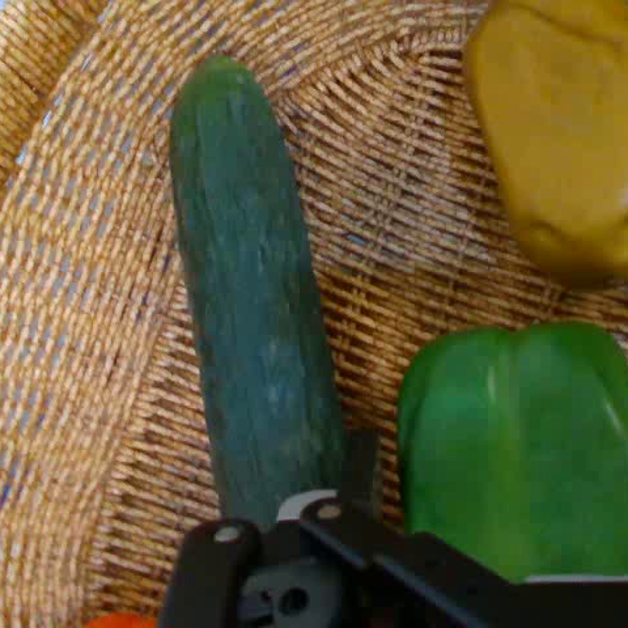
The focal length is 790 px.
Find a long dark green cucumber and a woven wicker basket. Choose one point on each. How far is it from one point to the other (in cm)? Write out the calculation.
Long dark green cucumber: pixel (254, 300), depth: about 22.7 cm
Woven wicker basket: pixel (89, 327), depth: about 26.0 cm
Gap in the image plane: about 6.0 cm
Depth gap = 26.0 - 22.7 = 3.3 cm
Distance = sqrt(gap in the image plane^2 + depth gap^2) = sqrt(6.0^2 + 3.3^2) = 6.8 cm
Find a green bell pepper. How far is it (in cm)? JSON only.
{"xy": [529, 445], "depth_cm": 19.3}
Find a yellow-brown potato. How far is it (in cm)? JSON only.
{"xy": [581, 130], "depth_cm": 19.5}
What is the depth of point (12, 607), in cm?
25.1
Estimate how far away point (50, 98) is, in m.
0.231
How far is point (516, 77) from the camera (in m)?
0.202
